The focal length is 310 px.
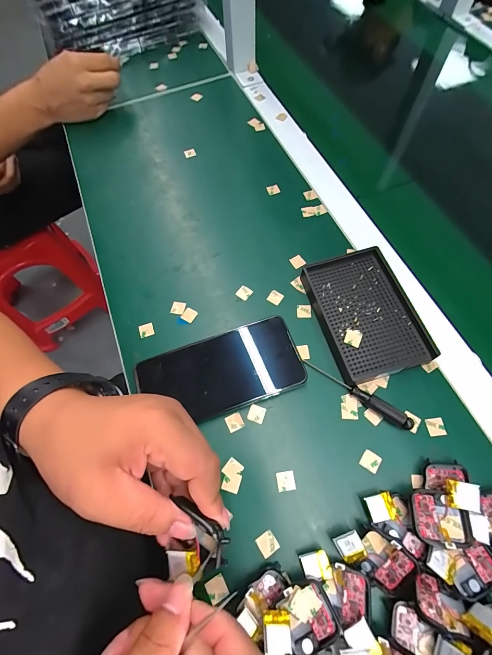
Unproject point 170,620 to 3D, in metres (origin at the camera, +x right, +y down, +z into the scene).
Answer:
(-0.043, 0.166, 0.173)

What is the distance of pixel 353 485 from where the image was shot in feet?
0.89

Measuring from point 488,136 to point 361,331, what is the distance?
85.8 cm

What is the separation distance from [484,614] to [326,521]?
0.11 m

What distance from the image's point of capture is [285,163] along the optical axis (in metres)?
0.44

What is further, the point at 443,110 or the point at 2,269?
the point at 2,269

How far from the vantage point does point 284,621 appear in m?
0.22

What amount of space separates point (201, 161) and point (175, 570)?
18.87 inches

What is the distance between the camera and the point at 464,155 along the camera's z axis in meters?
0.84

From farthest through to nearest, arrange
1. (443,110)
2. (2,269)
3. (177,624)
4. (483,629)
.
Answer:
(2,269) → (443,110) → (483,629) → (177,624)

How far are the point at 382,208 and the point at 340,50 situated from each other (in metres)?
0.69

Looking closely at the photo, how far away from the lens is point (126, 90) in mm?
514

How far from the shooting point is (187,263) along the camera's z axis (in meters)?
0.38

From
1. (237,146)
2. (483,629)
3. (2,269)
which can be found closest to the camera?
(483,629)

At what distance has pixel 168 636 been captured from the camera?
0.17 metres

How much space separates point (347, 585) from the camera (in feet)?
0.77

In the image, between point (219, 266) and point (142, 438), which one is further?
point (219, 266)

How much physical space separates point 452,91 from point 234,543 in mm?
998

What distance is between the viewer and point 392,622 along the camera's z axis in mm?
221

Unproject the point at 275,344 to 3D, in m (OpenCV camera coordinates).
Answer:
(0.030, 0.017, 0.313)

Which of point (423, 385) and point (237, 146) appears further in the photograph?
point (237, 146)

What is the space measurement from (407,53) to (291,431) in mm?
1626

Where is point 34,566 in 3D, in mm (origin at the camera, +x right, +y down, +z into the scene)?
(-129, 146, 187)
